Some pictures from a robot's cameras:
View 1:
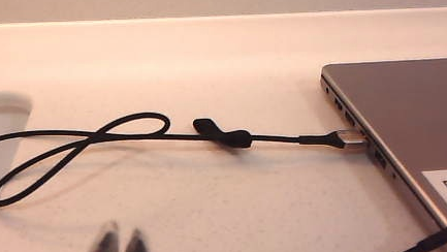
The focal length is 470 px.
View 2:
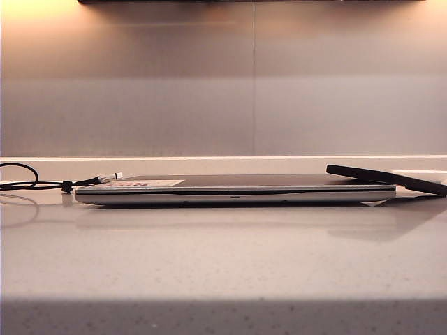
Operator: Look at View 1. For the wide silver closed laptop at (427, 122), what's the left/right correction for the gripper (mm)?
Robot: 170 to the right
